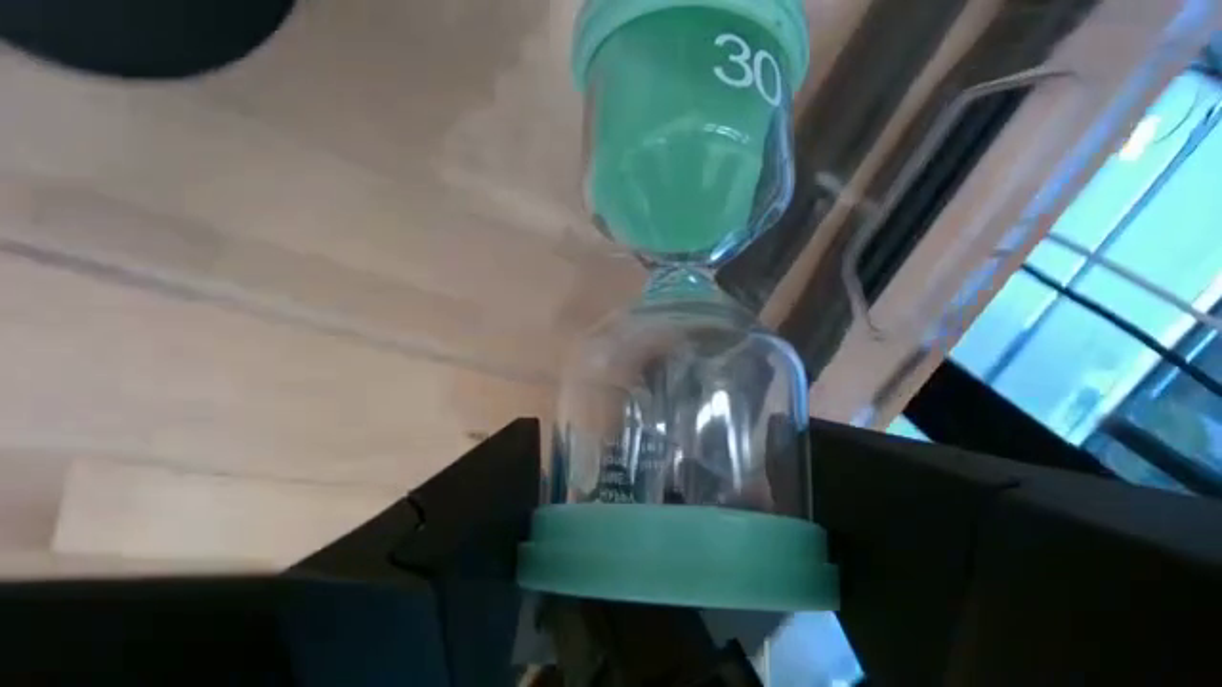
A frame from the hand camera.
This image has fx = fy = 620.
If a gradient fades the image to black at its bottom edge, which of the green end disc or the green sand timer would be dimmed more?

The green end disc

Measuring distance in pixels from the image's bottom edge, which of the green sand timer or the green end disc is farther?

The green sand timer

